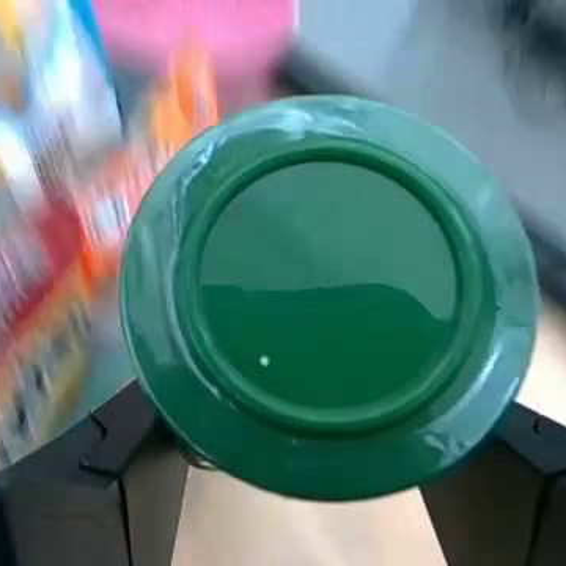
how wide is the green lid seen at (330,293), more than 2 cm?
Yes.
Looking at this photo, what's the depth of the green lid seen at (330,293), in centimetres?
About 6.3 cm.
